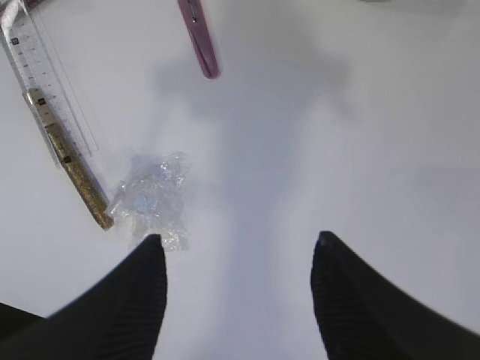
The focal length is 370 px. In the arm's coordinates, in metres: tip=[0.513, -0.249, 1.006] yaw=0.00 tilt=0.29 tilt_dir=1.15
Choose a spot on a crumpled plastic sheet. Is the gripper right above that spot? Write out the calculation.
Crumpled plastic sheet: at (150, 197)
Where the gripper would land: (204, 155)
Error right in the picture ≈ -0.049 m
Error up in the picture ≈ -0.036 m
Picture right, in the arm's axes = (cos(yaw), sin(yaw)) = (cos(0.00), sin(0.00)) = (1.000, 0.000)
Picture up, in the arm's axes = (-sin(yaw), cos(yaw)) = (0.000, 1.000)
Move = error right × picture right + error up × picture up = -0.049 × (1.000, 0.000) + (-0.036) × (0.000, 1.000) = (-0.049, -0.036) m
New position = tip + move = (0.513, -0.249) + (-0.049, -0.036) = (0.464, -0.285) m
Distance to move = √((-0.049)² + (-0.036)²) = 0.061 m
Lined up (within 0.02 m)? 0.061 ≥ 0.02, so no
